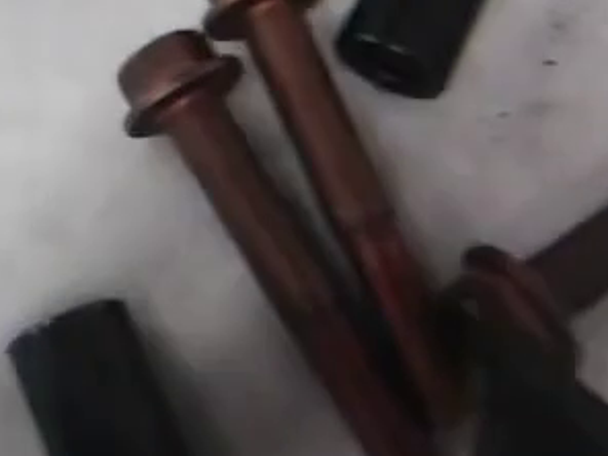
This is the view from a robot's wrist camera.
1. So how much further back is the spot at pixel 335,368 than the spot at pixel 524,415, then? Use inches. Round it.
From the viewpoint, the spot at pixel 335,368 is farther than the spot at pixel 524,415 by approximately 1 inch.
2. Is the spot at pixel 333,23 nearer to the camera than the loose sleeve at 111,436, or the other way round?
From the camera's viewpoint, the closer of the loose sleeve at 111,436 and the spot at pixel 333,23 is the loose sleeve at 111,436.
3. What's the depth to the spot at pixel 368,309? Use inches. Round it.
Seen from the camera, the spot at pixel 368,309 lies at a depth of 6 inches.
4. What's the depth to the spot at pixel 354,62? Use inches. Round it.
The spot at pixel 354,62 is at a depth of 6 inches.
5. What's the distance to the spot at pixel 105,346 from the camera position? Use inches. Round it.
The spot at pixel 105,346 is at a depth of 5 inches.
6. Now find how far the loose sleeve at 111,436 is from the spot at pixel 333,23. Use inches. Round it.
The straight-line distance between the spot at pixel 333,23 and the loose sleeve at 111,436 is 3 inches.
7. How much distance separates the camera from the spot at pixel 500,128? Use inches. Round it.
The range from the camera to the spot at pixel 500,128 is 6 inches.
